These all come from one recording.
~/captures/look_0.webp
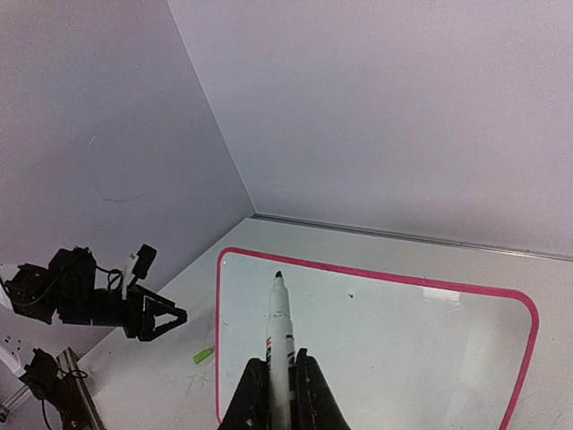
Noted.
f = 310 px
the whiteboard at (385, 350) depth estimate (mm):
239
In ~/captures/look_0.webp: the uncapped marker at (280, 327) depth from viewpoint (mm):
106
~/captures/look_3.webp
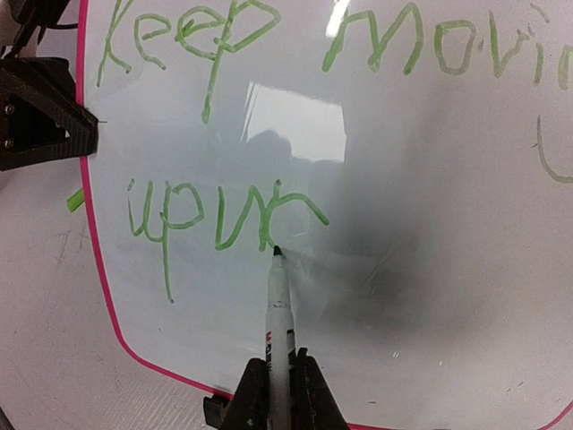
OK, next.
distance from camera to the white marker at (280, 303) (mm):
110
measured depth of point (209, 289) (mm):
155
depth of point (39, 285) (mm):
273
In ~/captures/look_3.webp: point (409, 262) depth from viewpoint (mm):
121
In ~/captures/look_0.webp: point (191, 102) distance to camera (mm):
886
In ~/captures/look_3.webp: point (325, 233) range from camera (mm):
127
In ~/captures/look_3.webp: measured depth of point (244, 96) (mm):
114
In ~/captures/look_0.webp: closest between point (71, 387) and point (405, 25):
point (405, 25)
